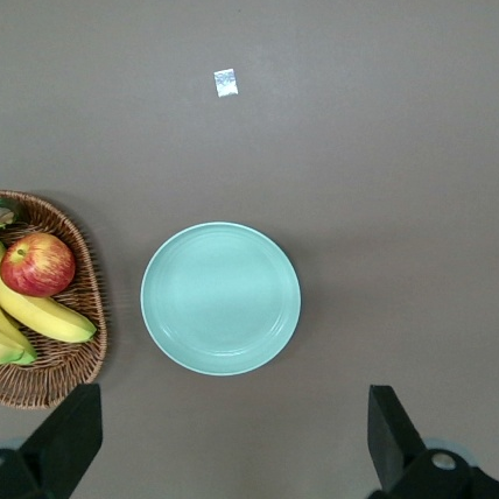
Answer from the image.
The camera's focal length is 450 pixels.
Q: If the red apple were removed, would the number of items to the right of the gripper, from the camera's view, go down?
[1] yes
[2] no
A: [2] no
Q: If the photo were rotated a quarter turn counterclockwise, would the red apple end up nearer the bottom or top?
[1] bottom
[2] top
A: [1] bottom
